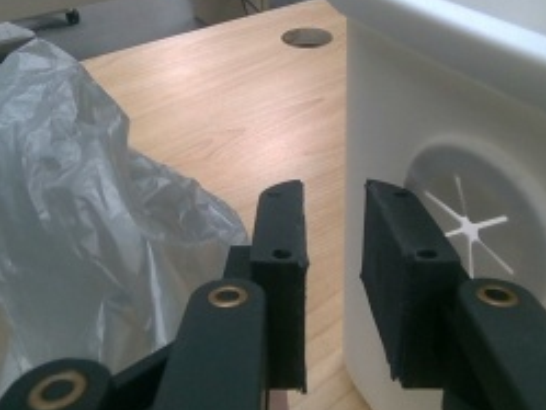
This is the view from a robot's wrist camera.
- Which is farther away in this picture, pixel [525, 66] or the star-cut round port near [472, 229]?
- the star-cut round port near [472, 229]
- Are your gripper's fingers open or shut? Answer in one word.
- Open
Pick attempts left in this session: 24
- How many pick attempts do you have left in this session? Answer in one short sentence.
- I have 24 pick attempts left in this session.
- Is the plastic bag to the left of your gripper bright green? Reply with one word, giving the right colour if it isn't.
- Grey
- distance from camera to pixel [481, 145]?
- 3.2 inches
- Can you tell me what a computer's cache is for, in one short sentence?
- A cache keeps often-used data close at hand so the computer can get to it faster.
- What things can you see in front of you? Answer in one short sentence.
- I can see a translucent plastic bag, a white container with a star-shaped cut in a round recess, and a wood-look table, with my dark gripper fingers in front.
